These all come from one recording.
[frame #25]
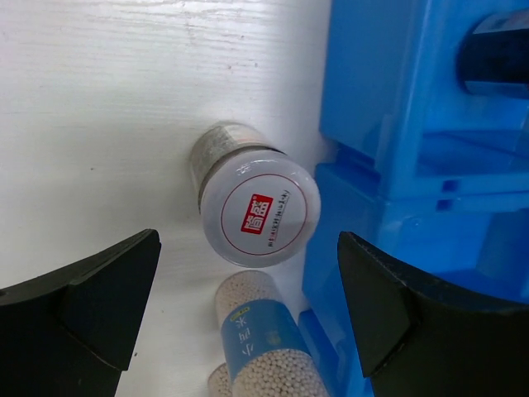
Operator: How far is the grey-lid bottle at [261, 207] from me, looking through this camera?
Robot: 16 cm
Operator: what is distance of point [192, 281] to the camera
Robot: 28 cm
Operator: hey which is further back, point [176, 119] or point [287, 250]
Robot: point [176, 119]
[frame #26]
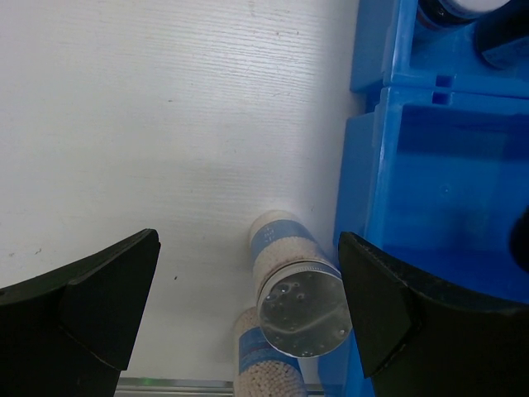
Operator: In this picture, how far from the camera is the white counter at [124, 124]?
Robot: 30 cm
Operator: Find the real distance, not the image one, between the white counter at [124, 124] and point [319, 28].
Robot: 20 cm
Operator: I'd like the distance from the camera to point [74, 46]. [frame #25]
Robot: 19 cm
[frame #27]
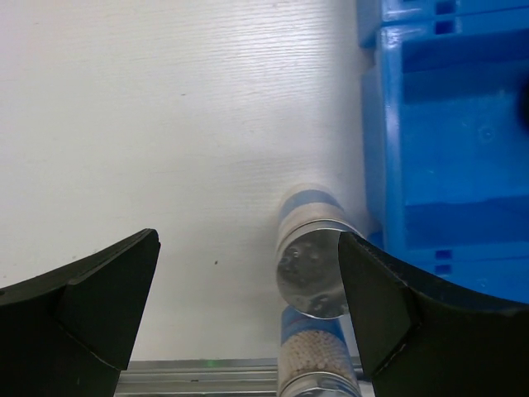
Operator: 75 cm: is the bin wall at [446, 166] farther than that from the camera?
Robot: no
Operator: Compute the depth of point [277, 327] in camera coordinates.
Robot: 36 cm
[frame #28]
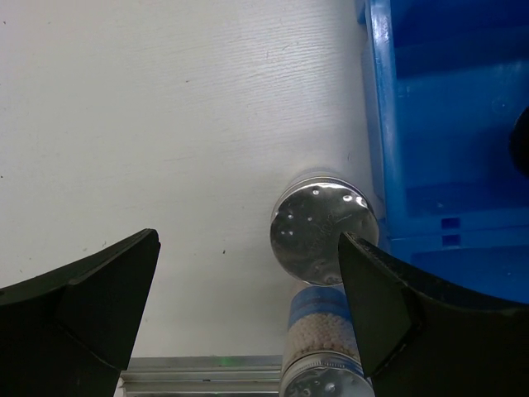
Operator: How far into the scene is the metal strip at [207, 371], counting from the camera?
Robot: 37 cm
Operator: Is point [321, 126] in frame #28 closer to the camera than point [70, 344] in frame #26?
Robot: no
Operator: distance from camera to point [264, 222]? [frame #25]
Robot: 16 cm
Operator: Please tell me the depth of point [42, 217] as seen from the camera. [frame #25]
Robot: 23 cm
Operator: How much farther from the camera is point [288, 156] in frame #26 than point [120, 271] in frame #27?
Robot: 21 cm
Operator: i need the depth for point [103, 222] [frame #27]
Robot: 35 cm
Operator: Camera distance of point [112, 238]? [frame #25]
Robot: 25 cm
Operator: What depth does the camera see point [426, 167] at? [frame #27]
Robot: 31 cm
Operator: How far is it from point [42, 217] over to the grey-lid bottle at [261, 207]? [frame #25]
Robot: 17 cm
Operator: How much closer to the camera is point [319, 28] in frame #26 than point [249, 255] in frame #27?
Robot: 5 cm
